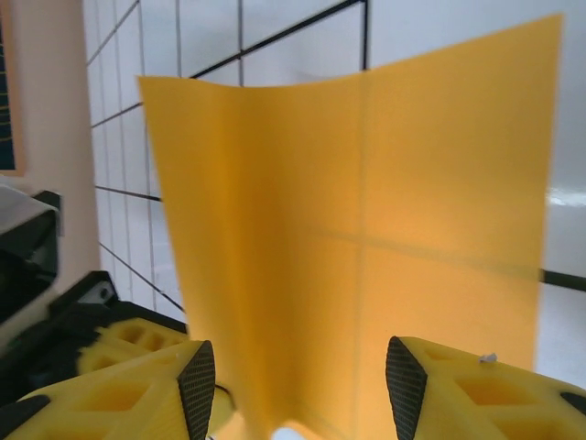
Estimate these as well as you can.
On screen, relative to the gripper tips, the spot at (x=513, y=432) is lower.
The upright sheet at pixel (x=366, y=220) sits 3.0 inches from the gripper's fingertips.
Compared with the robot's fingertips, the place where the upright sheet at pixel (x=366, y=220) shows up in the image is higher.
